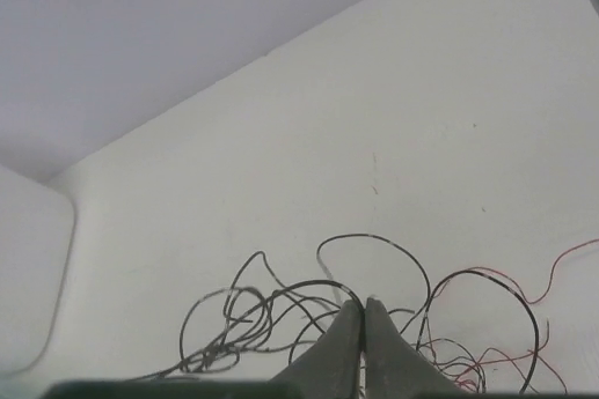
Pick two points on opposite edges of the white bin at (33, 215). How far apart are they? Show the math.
Physical size ≈ 28.4 cm
Opposite edges: (33, 182), (33, 362)
Size in the image = 362 - 182 = 180 px
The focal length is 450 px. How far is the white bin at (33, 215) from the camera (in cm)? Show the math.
Depth = focal length × physical size / size in the image = 450 × 28.4 / 180 = 71.0 cm
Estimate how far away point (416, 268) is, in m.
0.526
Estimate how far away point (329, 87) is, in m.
0.665
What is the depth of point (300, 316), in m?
0.561
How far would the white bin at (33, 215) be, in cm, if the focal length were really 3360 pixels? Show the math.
Depth = focal length × physical size / size in the image = 3360 × 28.4 / 180 = 530.1 cm
